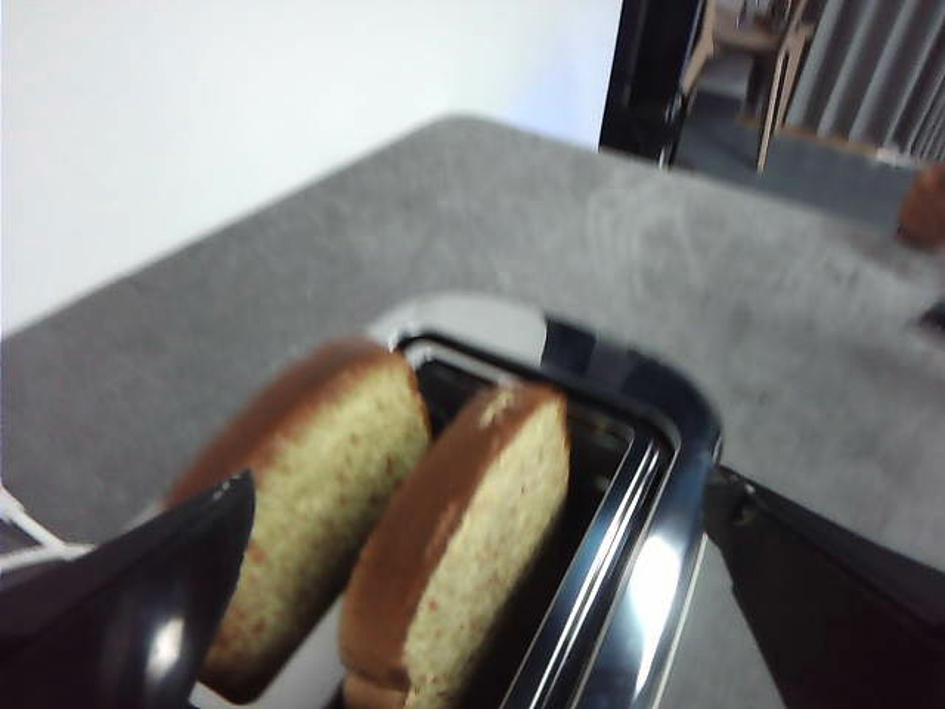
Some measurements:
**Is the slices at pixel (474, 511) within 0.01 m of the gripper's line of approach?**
No.

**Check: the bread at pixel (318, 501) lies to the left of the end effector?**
Yes.

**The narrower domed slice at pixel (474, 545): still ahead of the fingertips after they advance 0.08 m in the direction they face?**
No.

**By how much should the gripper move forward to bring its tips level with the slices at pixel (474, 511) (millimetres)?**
35 mm.

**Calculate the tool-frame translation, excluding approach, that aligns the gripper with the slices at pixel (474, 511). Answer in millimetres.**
Left 2 mm, down 28 mm.

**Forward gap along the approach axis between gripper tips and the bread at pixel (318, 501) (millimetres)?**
64 mm.

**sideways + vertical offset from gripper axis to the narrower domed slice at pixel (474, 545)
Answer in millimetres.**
Left 2 mm, down 40 mm.

